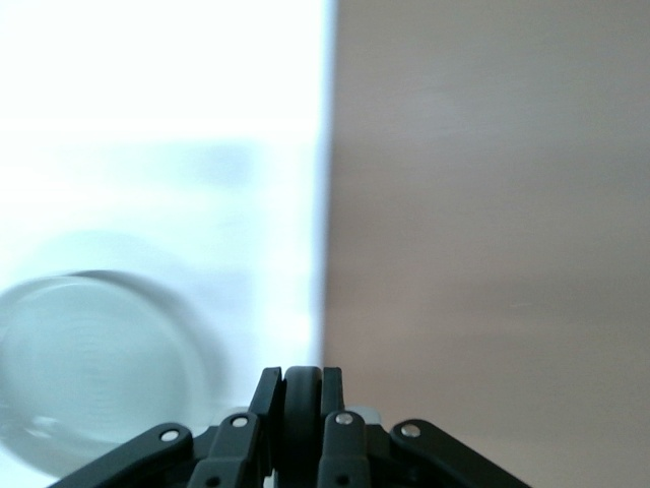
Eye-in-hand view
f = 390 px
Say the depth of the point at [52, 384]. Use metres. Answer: Approx. 0.322 metres
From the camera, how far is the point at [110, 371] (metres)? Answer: Approx. 0.316 metres
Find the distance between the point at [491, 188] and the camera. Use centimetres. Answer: Approx. 27.0 centimetres
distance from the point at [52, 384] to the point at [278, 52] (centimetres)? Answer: Approx. 31.8 centimetres
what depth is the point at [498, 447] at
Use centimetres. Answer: Approx. 32.2 centimetres
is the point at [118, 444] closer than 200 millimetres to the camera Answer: Nope
